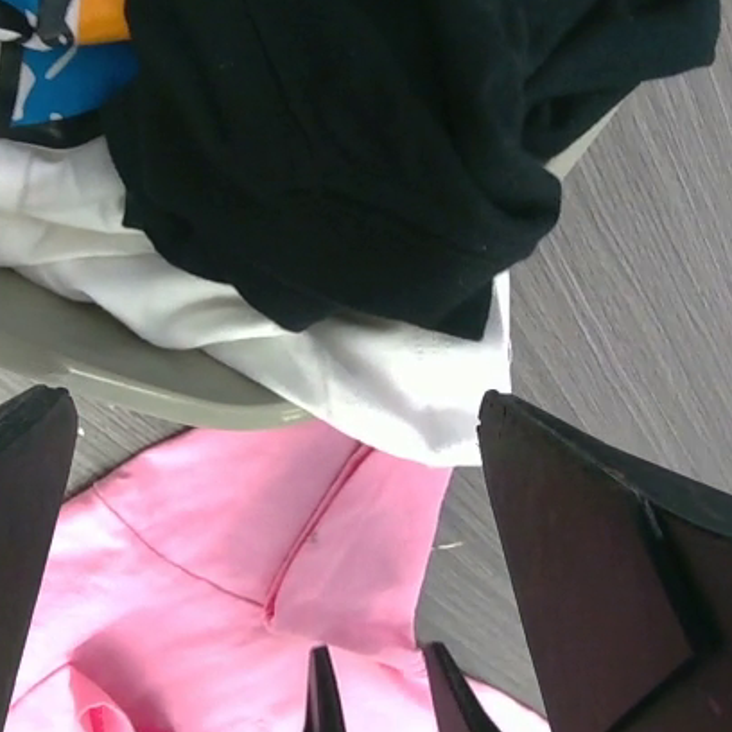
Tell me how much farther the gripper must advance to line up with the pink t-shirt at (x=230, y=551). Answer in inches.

1.0

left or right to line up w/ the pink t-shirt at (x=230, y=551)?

left

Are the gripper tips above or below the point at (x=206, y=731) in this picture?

above

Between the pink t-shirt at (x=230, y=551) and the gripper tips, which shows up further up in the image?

the gripper tips

